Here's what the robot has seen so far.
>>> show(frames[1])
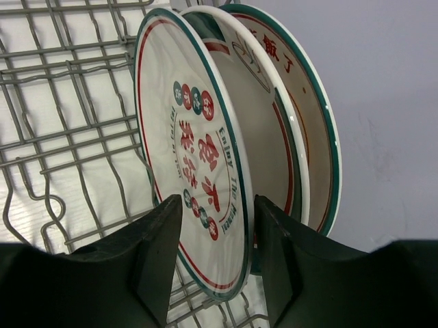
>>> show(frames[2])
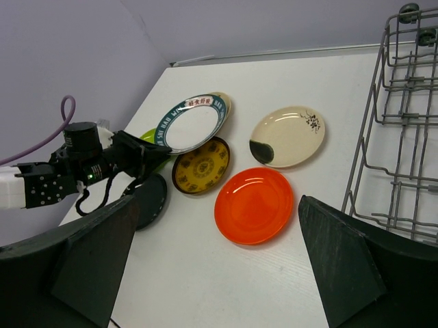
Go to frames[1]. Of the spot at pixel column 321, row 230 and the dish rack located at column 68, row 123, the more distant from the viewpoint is the dish rack located at column 68, row 123.
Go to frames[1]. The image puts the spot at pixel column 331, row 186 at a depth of 0.142 m.
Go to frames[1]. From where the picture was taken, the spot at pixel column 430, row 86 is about 0.171 m away.
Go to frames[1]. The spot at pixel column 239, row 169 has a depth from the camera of 0.119 m.
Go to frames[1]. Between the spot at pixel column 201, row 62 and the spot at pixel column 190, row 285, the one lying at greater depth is the spot at pixel column 190, row 285.
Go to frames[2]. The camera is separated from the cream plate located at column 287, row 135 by 0.546 m.
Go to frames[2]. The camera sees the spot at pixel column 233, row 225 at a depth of 0.491 m.
